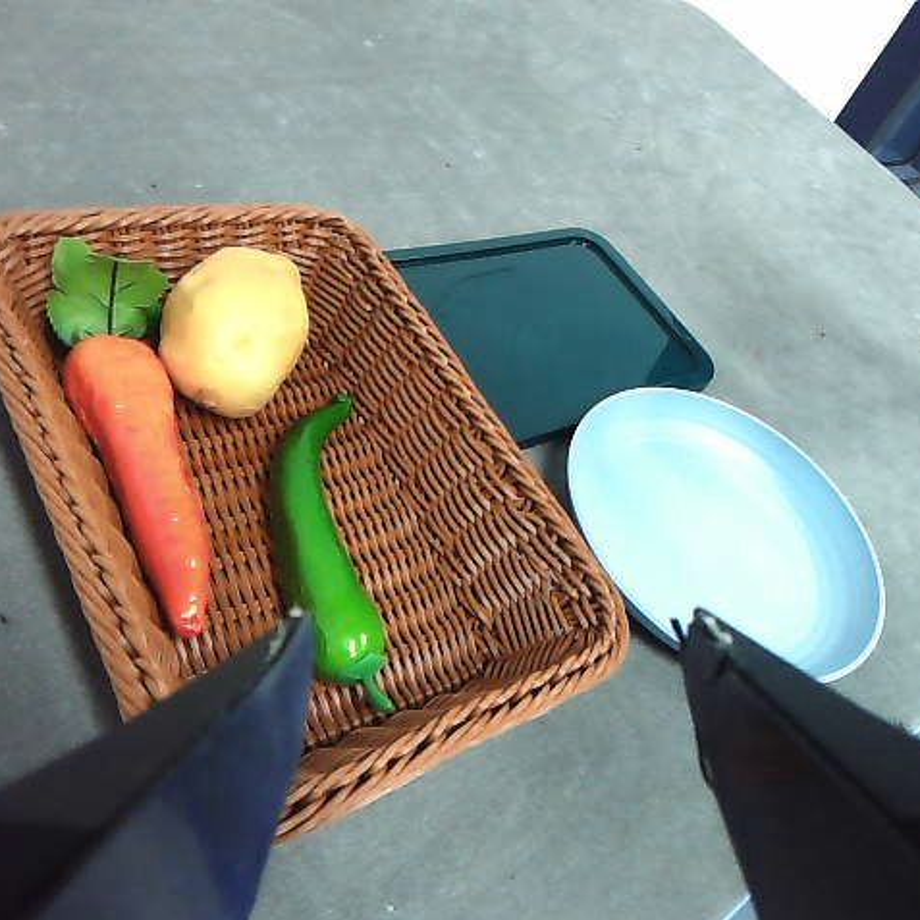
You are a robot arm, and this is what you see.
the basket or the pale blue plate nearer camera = the basket
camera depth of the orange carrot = 0.363 m
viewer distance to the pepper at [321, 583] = 0.346 m
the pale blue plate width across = 0.197 m
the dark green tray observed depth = 0.580 m
